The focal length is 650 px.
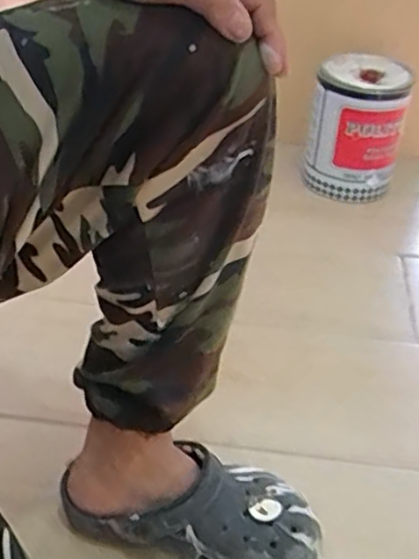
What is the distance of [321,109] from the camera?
0.990 m

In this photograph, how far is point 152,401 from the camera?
0.501 m

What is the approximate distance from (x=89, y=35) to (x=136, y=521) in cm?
39.9

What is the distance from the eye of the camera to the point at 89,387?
532 millimetres

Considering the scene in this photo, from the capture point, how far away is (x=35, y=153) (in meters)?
0.388

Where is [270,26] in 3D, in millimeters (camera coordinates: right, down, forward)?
(37, -156, 392)

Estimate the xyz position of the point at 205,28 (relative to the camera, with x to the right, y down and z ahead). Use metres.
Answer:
(-0.002, -0.146, 0.370)

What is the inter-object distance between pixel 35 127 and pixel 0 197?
0.152 feet

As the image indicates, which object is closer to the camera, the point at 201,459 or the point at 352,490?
the point at 201,459

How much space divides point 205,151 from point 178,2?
9.1 cm

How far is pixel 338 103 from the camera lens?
37.98 inches

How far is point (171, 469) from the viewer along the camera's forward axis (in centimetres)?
57.2

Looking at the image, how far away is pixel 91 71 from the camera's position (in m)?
0.381

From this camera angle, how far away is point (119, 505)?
565mm

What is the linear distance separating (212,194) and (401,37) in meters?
0.867

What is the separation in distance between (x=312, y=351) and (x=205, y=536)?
327mm

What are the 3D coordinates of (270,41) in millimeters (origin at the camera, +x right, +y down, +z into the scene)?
(38, -147, 392)

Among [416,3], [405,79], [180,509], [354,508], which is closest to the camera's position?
[180,509]

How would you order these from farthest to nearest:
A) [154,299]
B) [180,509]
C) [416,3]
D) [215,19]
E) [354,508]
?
[416,3]
[354,508]
[180,509]
[154,299]
[215,19]

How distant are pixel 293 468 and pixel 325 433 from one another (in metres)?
0.067

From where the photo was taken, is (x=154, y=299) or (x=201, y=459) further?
(x=201, y=459)

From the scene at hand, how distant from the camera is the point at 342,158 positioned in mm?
999
